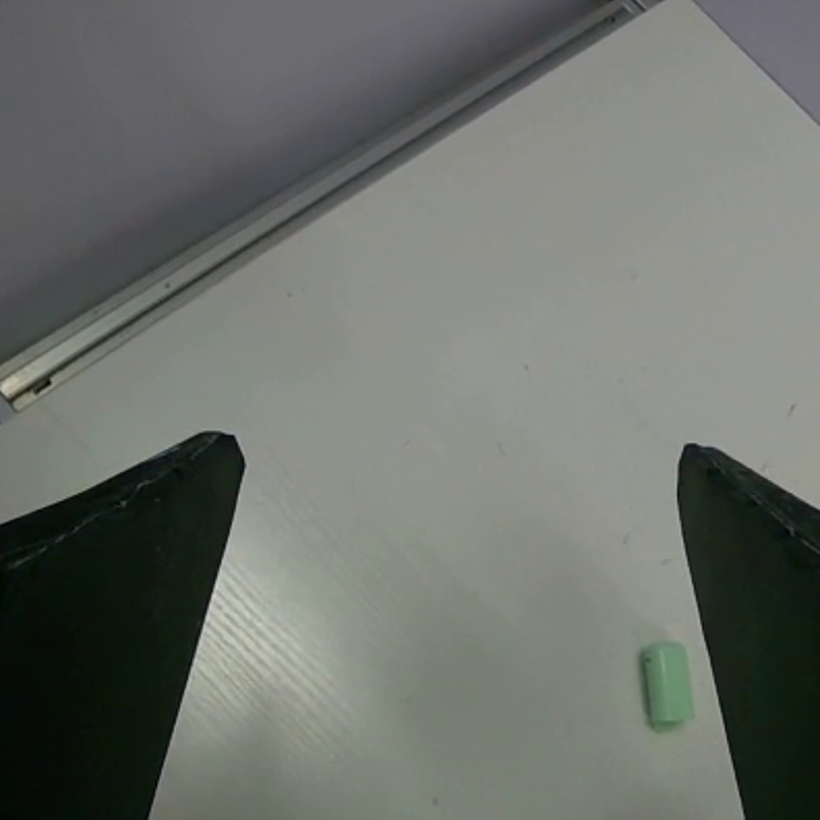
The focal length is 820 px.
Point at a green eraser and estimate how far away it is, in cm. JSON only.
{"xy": [667, 686], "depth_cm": 42.8}
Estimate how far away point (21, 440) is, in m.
0.38
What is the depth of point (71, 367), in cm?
41.4
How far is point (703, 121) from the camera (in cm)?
64.2
